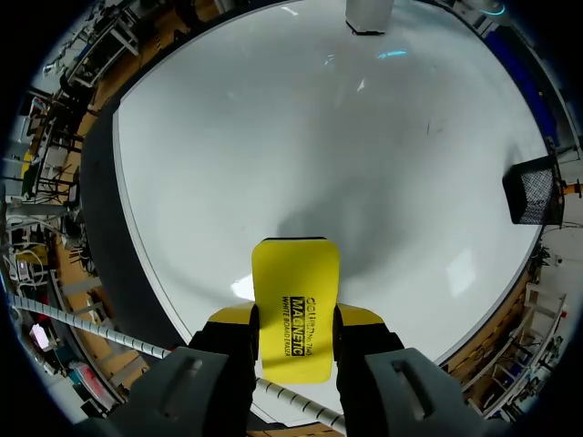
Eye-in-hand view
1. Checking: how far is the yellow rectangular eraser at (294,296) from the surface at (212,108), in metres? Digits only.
0.190
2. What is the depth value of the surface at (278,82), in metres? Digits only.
0.156
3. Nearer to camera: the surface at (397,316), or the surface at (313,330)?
surface at (313,330)
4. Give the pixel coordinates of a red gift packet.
red gift packet not found
